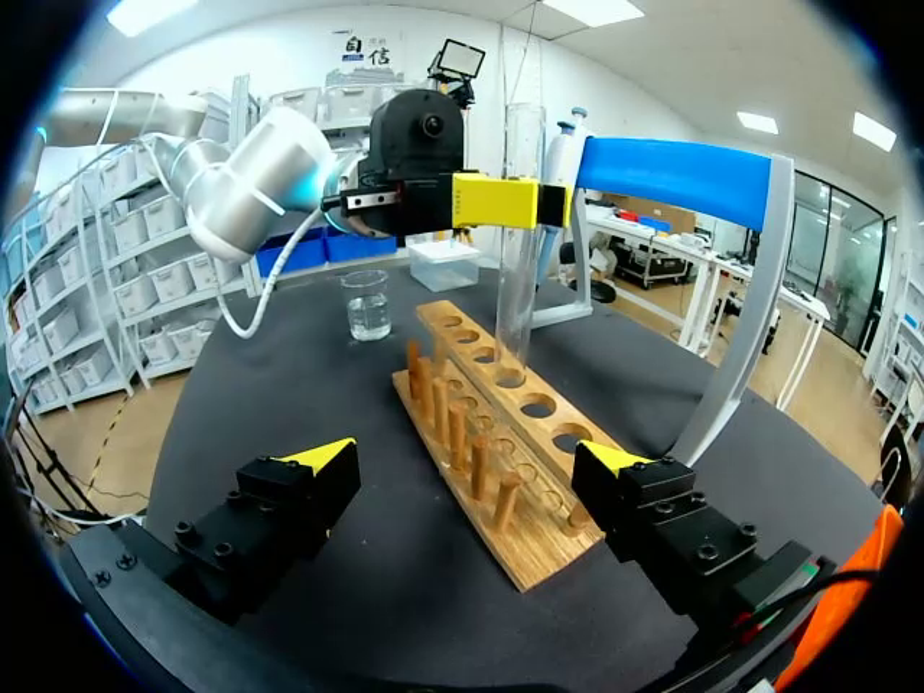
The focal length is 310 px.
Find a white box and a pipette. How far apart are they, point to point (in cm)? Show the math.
White box: at (443, 260), depth ≈ 53.3 cm
Pipette: at (563, 152), depth ≈ 27.7 cm
Offset in the image plane ≈ 16.2 cm
Depth offset = 53.3 − 27.7 = 25.6 cm
Straight-line distance = √(offset in the image plane² + depth offset²) = √(16.2² + 25.6²) = 30.3 cm
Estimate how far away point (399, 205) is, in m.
0.179
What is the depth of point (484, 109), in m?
2.012
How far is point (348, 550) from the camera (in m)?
0.156
